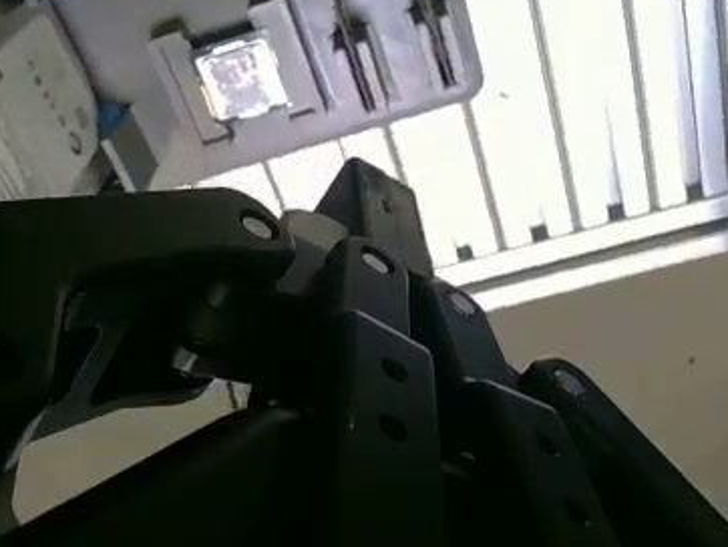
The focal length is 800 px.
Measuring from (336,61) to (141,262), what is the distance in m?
0.272

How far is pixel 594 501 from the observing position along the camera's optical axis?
8.7cm

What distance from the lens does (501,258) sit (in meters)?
0.424

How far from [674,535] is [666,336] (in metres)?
1.413

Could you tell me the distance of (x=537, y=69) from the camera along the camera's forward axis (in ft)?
1.201

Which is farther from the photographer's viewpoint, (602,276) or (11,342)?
(602,276)

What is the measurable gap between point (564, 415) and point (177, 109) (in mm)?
285

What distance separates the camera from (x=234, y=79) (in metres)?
0.346

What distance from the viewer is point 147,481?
0.238 feet

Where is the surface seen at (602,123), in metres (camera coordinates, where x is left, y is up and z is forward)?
(-0.115, 0.073, 0.383)

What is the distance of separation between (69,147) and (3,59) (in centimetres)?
4.6

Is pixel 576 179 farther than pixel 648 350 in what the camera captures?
No

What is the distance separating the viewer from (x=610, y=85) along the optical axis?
371 mm

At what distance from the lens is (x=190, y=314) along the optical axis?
0.104 meters

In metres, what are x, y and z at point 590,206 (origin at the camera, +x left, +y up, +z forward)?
(-0.115, 0.035, 0.407)

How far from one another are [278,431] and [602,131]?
33.6cm

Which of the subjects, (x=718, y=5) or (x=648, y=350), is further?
(x=648, y=350)

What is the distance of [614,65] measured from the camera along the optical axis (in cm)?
36.6

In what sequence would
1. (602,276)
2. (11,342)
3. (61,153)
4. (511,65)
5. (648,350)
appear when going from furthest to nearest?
(648,350)
(602,276)
(511,65)
(61,153)
(11,342)

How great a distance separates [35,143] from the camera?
0.980 ft

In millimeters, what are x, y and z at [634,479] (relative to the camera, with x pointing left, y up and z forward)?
(-34, -26, 101)

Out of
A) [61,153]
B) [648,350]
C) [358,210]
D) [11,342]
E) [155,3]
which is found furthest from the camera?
[648,350]
